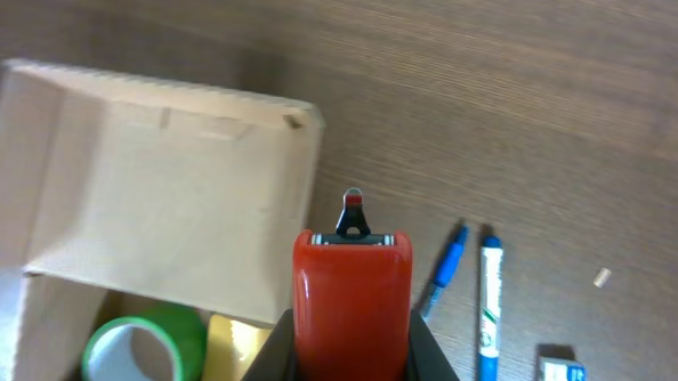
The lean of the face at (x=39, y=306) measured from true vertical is 2 deg.
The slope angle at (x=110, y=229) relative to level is 3 deg.
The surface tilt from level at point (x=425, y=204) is 0 deg.
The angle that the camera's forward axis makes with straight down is 8 deg.
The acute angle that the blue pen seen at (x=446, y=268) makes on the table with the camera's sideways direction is 64 deg.
